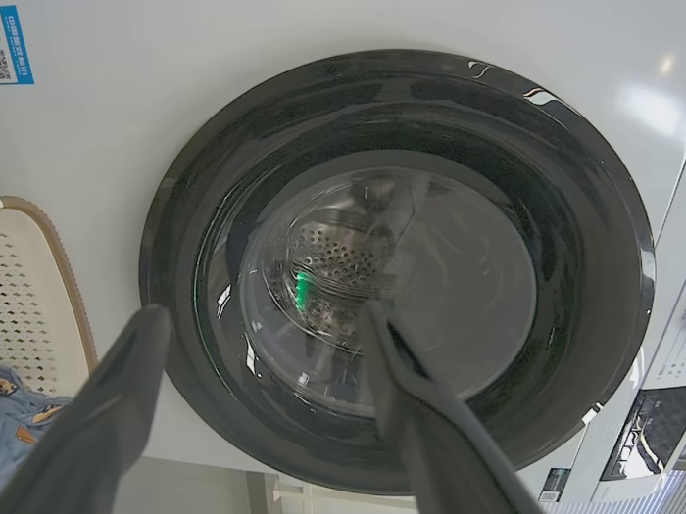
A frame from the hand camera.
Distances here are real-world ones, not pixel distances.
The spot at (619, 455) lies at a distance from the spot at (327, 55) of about 52.5 cm.
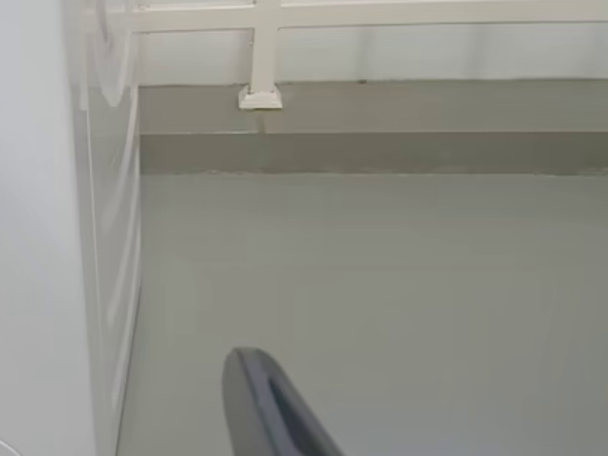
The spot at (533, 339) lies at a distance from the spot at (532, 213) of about 30.1 cm.
